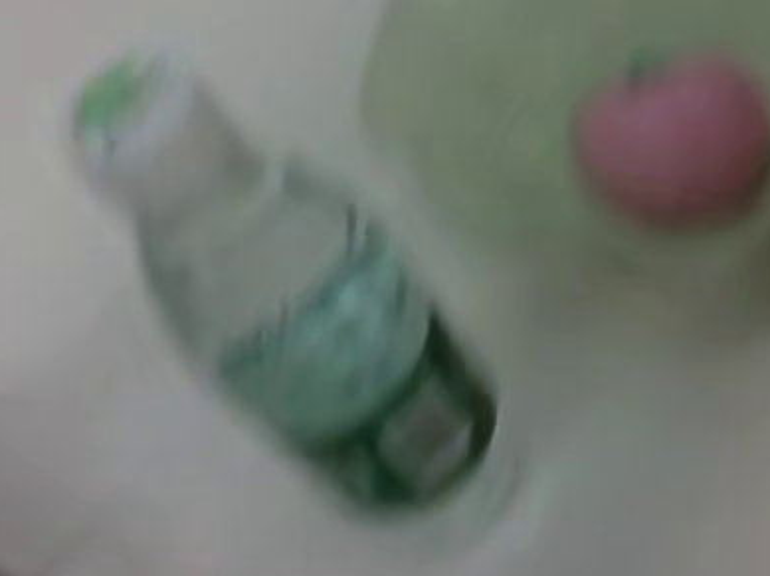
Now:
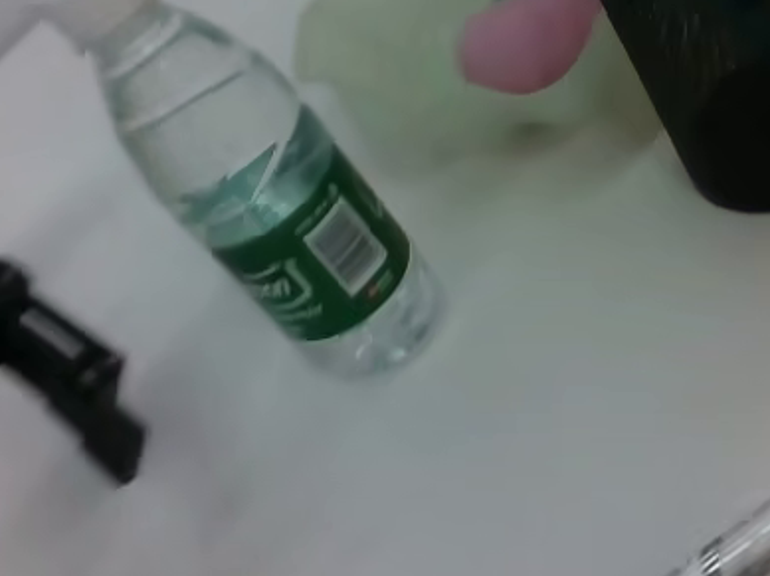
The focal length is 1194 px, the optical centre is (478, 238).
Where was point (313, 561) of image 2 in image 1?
out of view
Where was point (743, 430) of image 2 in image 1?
out of view
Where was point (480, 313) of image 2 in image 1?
[567, 486]
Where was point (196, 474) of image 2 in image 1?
out of view
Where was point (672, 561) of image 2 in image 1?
out of view
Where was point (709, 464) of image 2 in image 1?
out of view
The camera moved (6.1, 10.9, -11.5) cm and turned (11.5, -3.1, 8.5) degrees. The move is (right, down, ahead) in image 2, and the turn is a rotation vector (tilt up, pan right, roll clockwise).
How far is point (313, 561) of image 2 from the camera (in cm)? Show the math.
Same point in image 1: out of view, so can't triangulate
Depth by eye ≈ 40.2 cm
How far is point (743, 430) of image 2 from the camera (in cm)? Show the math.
Same point in image 1: out of view, so can't triangulate
Depth by eye ≈ 35.6 cm
